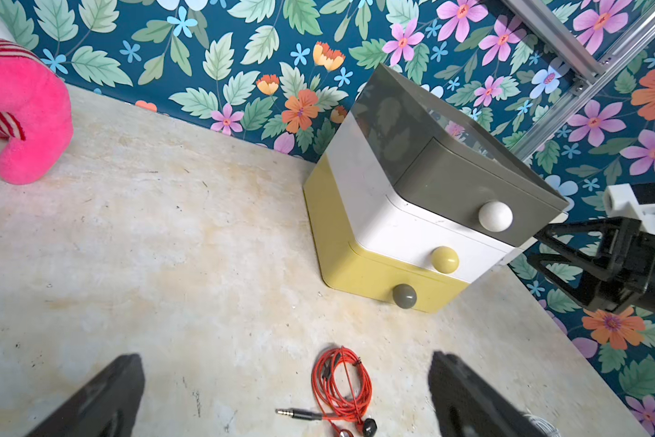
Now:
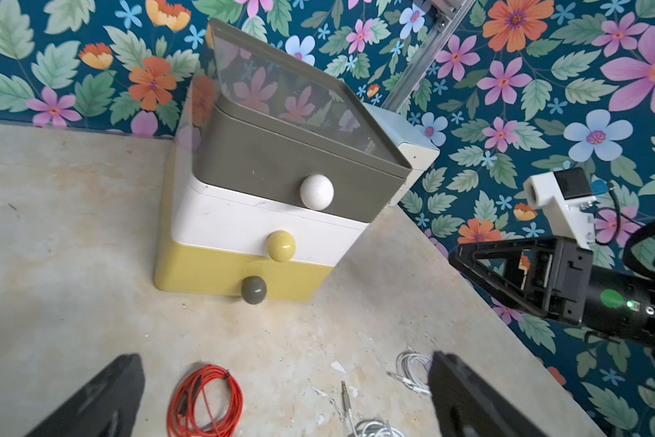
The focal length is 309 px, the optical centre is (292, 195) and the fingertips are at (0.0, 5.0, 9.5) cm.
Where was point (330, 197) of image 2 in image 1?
[509, 221]
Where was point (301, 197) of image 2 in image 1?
[480, 219]
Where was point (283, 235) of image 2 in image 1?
[447, 250]
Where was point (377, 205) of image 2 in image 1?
[526, 238]
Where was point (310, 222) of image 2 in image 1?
[472, 242]
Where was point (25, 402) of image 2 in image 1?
[218, 324]
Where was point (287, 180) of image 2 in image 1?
[471, 204]
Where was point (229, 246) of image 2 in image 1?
[398, 255]
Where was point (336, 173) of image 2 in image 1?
[512, 203]
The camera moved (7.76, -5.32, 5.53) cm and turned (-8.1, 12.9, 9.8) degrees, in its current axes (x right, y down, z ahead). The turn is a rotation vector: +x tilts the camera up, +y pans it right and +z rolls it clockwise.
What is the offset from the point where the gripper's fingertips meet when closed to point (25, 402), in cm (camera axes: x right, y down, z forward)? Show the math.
In image 1: (218, 324)
Lens distortion: small
Corrected for the turn = (218, 324) rotated by (8.1, -12.9, -9.8) degrees = (166, 299)
Disparity in x = 166 - 25 = 141 px
Pixels from centre = 166 - 292 = -126 px
Depth = (focal length × move right - pixels from centre × move ahead) / disparity = (309 × 7.76 - (-126) × 5.53) / 141 = (2397.84 - (-696.78)) / 141 = 3094.62 / 141 = 21.9 cm
Right of the camera ≈ -19.0 cm
Down from the camera ≈ 13.8 cm
From the fingertips = (right, down, depth) - fingertips = (-19.0, 13.8, 21.9) - (0.0, 5.0, 9.5) = (-19.0, 8.8, 12.4) cm
Would the fingertips close on that exact spot? no
